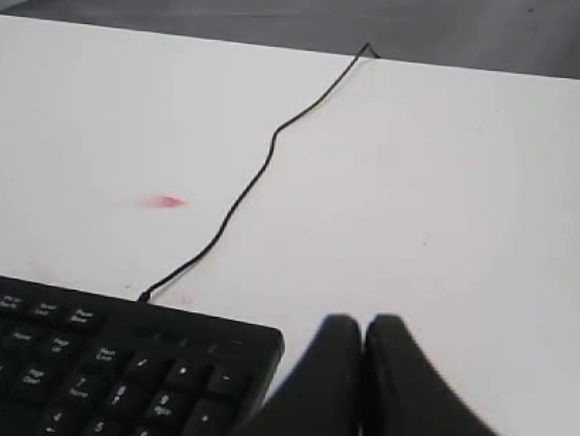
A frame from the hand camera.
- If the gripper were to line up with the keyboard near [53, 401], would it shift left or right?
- Left
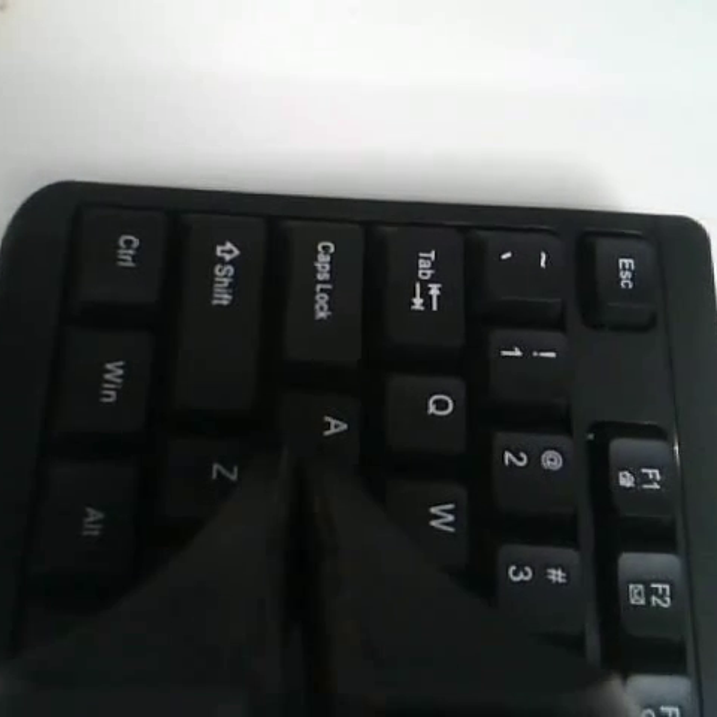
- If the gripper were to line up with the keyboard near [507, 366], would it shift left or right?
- Right
